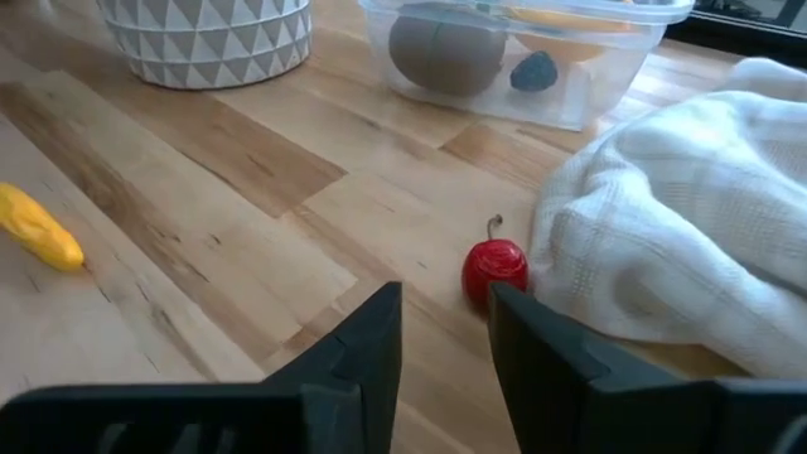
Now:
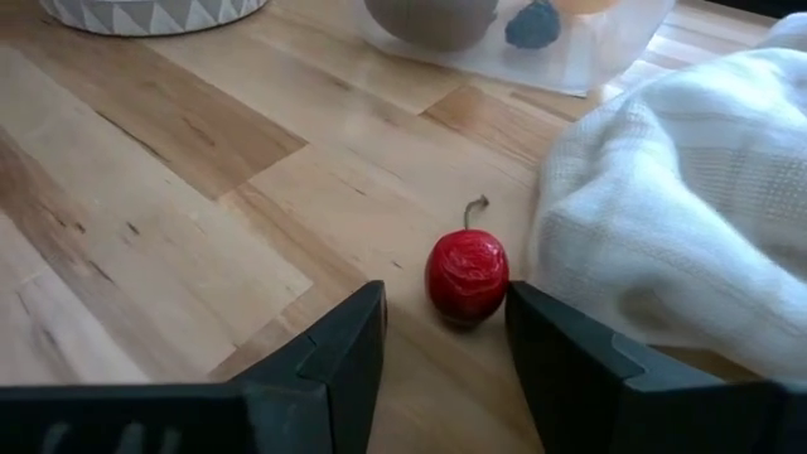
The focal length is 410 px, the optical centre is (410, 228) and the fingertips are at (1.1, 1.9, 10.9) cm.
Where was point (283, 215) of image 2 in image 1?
[331, 228]
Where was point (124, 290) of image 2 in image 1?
[214, 284]
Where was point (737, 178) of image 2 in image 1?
[695, 204]
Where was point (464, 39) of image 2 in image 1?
[475, 85]
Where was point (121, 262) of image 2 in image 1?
[209, 264]
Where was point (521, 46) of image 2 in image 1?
[524, 89]
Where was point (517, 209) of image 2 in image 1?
[522, 225]
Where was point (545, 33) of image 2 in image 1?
[544, 79]
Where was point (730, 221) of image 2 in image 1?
[698, 228]
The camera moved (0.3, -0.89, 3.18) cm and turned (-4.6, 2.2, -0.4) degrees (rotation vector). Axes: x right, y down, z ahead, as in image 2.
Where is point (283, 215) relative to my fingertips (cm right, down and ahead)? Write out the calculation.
Match in image 1: (331, 228)
Lens distortion: small
Corrected for the turn = (331, 228) rotated by (4.6, -2.2, 0.4) degrees = (314, 194)
Parallax in x = 314 - 283 = 31 px
Pixels from centre = 314 - 410 = -96 px
Depth = (focal length * move right - pixels from centre * move ahead) / parallax = (410 * 0.3 - (-96) * 3.18) / 31 = (123 - (-305.28)) / 31 = 428.28 / 31 = 13.8 cm
Right of the camera = (x - centre x) * depth / focal length = (283 - 410) * 13.8 / 410 = -4.3 cm
Down from the camera = (y - centre y) * depth / focal length = (215 - 228) * 13.8 / 410 = -0.4 cm
Offset = (right, down, depth) - fingertips = (-4.3, -0.4, 13.8) - (1.1, 1.9, 10.9) = (-5.4, -2.3, 2.9) cm
Is that point where the fingertips would close? no
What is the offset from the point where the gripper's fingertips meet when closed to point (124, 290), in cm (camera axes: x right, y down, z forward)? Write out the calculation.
Match in image 1: (214, 284)
Lens distortion: small
Corrected for the turn = (214, 284) rotated by (4.6, -2.2, 0.4) degrees = (196, 250)
Parallax in x = 196 - 124 = 72 px
Pixels from centre = 196 - 410 = -214 px
Depth = (focal length * move right - pixels from centre * move ahead) / parallax = (410 * 0.3 - (-214) * 3.18) / 72 = (123 - (-680.52)) / 72 = 803.52 / 72 = 11.2 cm
Right of the camera = (x - centre x) * depth / focal length = (124 - 410) * 11.2 / 410 = -7.8 cm
Down from the camera = (y - centre y) * depth / focal length = (290 - 228) * 11.2 / 410 = 1.7 cm
Offset = (right, down, depth) - fingertips = (-7.8, 1.7, 11.2) - (1.1, 1.9, 10.9) = (-8.9, -0.2, 0.3) cm
Is that point where the fingertips would close? no
